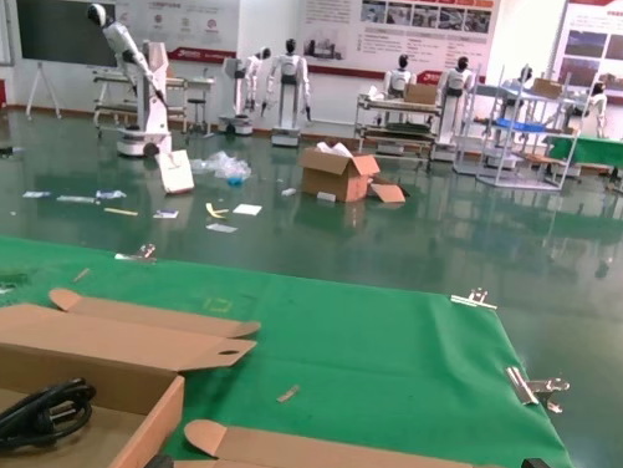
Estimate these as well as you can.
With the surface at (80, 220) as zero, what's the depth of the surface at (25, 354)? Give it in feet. -9.4 ft
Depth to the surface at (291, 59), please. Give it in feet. 23.0 ft
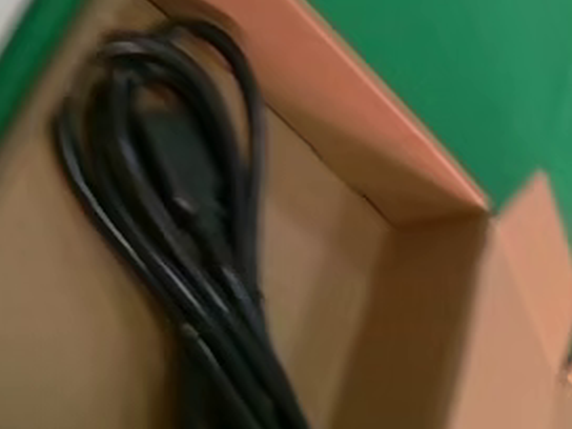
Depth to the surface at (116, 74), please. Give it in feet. 0.9 ft
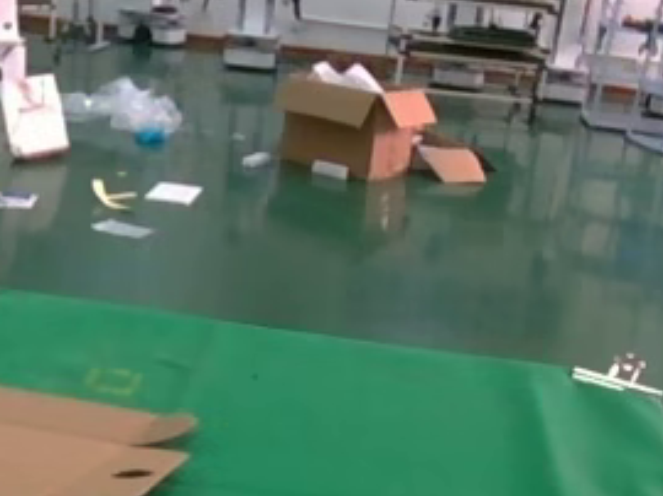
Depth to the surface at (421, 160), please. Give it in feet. 16.0 ft
